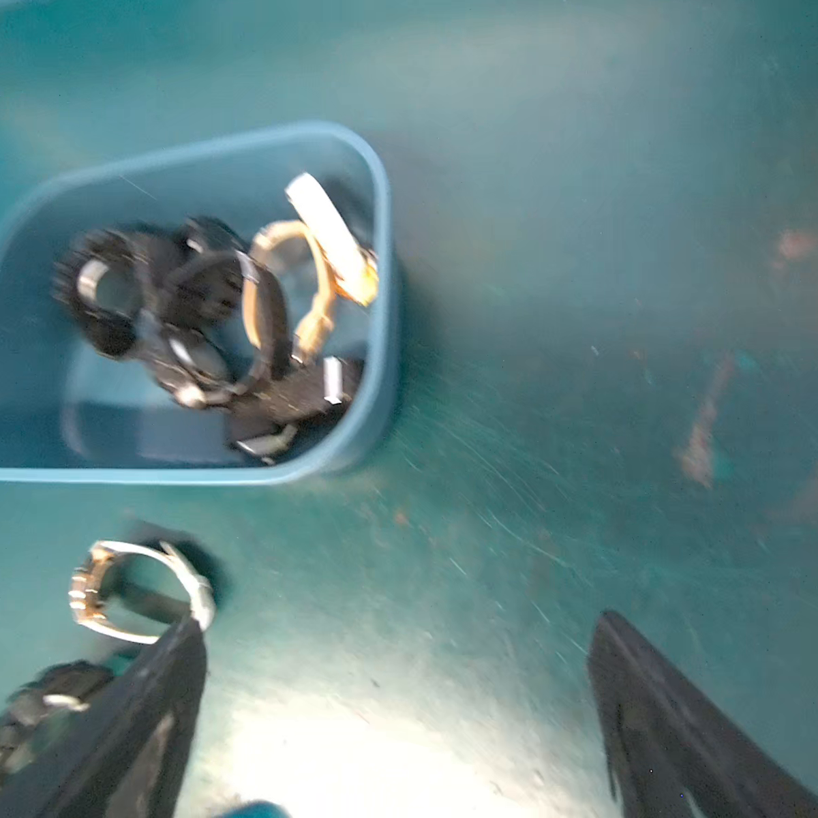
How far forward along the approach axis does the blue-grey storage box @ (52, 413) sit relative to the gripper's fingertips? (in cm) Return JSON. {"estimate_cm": 18.8}
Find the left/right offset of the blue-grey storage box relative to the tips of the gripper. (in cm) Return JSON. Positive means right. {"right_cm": -21.0}
